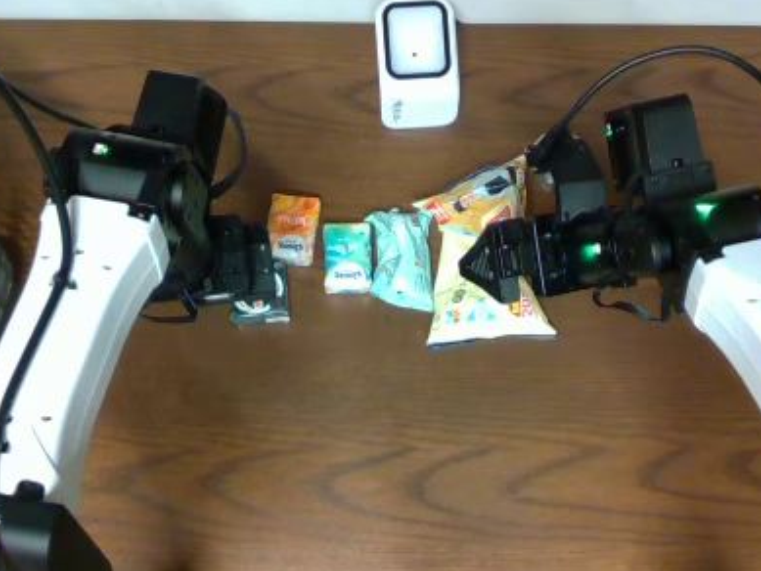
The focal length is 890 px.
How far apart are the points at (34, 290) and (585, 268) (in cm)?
41.3
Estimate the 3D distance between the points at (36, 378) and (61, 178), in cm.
13.1
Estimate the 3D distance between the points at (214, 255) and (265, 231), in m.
0.065
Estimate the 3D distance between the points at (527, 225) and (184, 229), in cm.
28.3
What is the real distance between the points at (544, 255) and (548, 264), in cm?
0.9
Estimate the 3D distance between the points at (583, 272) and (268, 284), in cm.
25.1
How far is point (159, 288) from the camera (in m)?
0.698
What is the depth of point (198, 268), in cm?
66.2
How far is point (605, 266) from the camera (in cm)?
68.6
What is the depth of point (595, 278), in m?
0.706
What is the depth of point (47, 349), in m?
0.460
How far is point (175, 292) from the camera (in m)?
0.695
